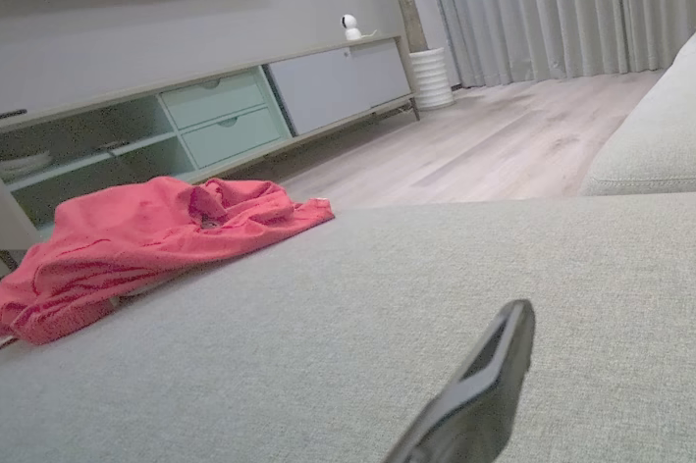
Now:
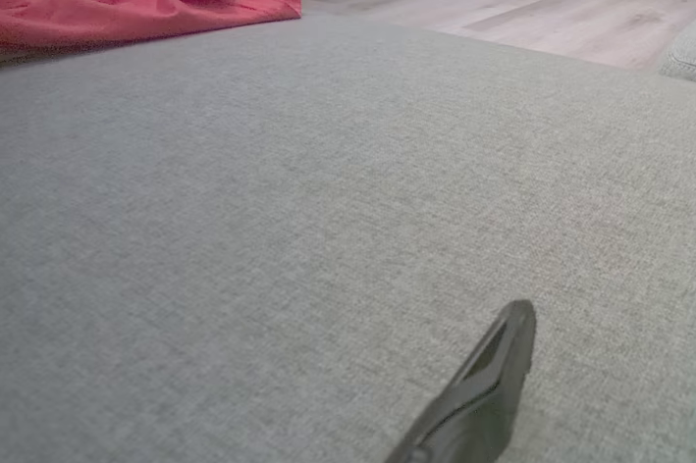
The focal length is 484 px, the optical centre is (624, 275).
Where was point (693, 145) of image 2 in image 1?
[611, 233]
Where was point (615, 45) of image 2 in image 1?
[546, 169]
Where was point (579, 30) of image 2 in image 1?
[512, 164]
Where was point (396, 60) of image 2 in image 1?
[426, 229]
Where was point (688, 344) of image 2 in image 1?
[623, 313]
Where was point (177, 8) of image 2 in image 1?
[262, 229]
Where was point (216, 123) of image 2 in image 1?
[348, 287]
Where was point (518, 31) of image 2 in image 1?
[460, 178]
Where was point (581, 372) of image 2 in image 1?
[582, 332]
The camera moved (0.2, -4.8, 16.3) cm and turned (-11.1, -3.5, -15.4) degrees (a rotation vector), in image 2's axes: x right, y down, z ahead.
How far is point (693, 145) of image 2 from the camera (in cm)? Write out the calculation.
Same point in image 1: (611, 233)
Lens distortion: small
Without the rotation = (611, 233) rotated by (11.1, 3.5, 15.4) degrees = (665, 139)
Parallax in x = 665 − 693 = -28 px
Pixels from centre = 665 − 624 = 41 px
Depth = (focal length × move right − pixels from centre × move ahead) ÷ parallax = (484 × 0.2 − 41 × 16.3) ÷ (-28) = (96.8 − 668.3) ÷ (-28) = -571.5 ÷ (-28) = 20.4 cm
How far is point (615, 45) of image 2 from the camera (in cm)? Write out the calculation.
Same point in image 1: (546, 169)
Lens distortion: small
Without the rotation = (546, 169) rotated by (11.1, 3.5, 15.4) degrees = (617, 53)
Parallax in y = 53 − 45 = 8 px, too small to triangulate
Depth ≈ 157.6 cm
